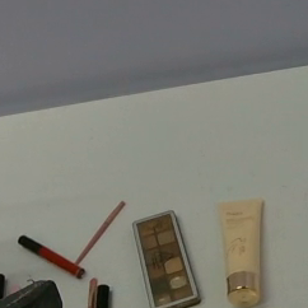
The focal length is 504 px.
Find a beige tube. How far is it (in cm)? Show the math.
Position in the image: (242, 251)
Endpoints: (226, 254), (260, 254)
Size in the image = 260 − 226 = 34 px
True size ≈ 3.6 cm
Distance = focal length × true size ÷ size in the image = 504 × 3.6 ÷ 34 = 53.4 cm
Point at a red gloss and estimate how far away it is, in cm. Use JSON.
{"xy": [50, 256], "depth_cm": 57.9}
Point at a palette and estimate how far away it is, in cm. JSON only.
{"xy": [166, 261], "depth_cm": 55.0}
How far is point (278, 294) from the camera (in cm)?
50.9
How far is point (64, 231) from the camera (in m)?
0.612
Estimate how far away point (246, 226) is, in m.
0.547
